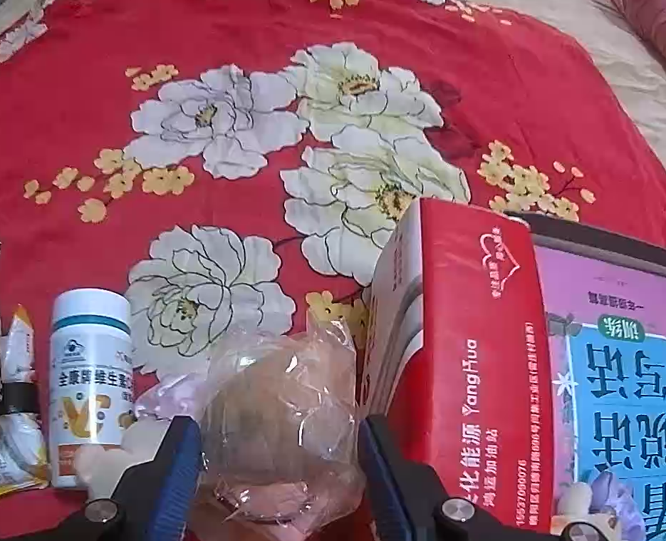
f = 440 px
(1) What's the camera depth reading for the surface at [597, 435]?
Solution: It's about 23.4 centimetres away.
(2) What's the camera depth reading for the surface at [319, 411]?
Solution: It's about 10.9 centimetres away.
(3) What's the camera depth reading for the surface at [561, 338]?
Solution: It's about 27.0 centimetres away.
(4) What's the camera depth reading for the surface at [334, 362]?
Solution: It's about 12.5 centimetres away.
(5) What's the camera depth reading for the surface at [493, 268]?
Solution: It's about 19.4 centimetres away.
(6) What's the camera depth reading for the surface at [399, 321]?
Solution: It's about 18.7 centimetres away.
(7) What's the camera's distance to the surface at [152, 328]?
Solution: About 24.5 centimetres from the camera.
(8) Let me check the distance from the surface at [493, 268] to the surface at [399, 321].
Solution: Somewhere around 5.2 centimetres.
